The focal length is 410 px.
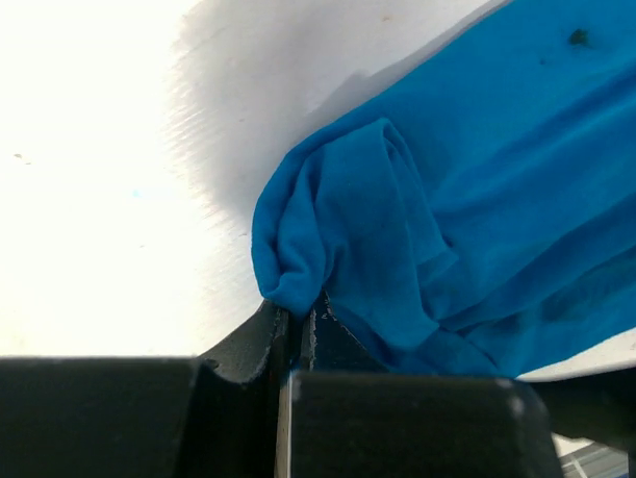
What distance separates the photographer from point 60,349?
0.184m

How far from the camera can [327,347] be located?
86mm

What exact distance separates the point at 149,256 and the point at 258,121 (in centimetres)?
7.1

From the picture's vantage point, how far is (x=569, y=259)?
17.6cm

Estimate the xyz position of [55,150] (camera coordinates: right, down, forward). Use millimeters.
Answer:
(-88, -30, 136)

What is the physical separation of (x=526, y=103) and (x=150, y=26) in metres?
0.122

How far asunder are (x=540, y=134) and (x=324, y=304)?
9.9 centimetres

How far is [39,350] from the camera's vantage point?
18.3 cm

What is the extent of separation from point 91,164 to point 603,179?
187 mm

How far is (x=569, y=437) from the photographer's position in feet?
0.594

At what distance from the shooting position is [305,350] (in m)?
0.088

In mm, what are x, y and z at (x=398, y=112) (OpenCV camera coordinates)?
(27, -42, 136)

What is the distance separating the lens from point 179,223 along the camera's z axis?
158 millimetres

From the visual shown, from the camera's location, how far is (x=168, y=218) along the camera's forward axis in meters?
0.156

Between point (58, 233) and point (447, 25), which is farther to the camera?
point (58, 233)

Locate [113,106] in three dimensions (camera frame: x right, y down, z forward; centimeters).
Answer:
(-6.6, -4.3, 13.1)

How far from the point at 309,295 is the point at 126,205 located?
7.8cm

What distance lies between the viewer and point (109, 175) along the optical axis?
143 mm

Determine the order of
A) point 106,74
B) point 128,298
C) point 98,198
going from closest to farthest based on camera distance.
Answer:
point 106,74 < point 98,198 < point 128,298

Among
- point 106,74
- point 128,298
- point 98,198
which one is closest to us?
point 106,74

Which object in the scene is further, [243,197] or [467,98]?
[243,197]

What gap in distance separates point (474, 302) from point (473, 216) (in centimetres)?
4.2

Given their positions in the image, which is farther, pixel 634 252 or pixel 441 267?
pixel 634 252
